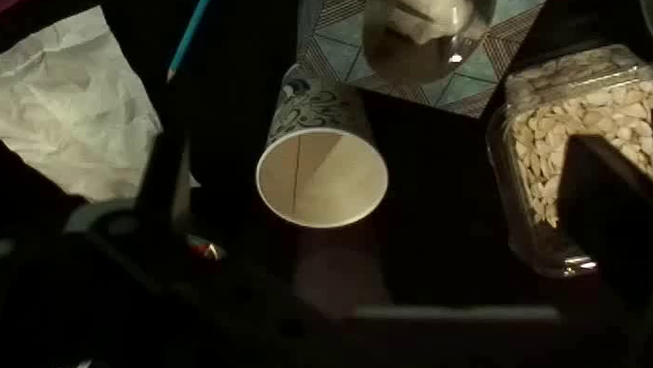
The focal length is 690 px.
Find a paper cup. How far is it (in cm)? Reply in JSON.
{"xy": [320, 175], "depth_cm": 52.6}
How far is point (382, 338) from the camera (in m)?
0.09
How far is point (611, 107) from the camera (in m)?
0.52
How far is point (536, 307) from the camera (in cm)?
68.6
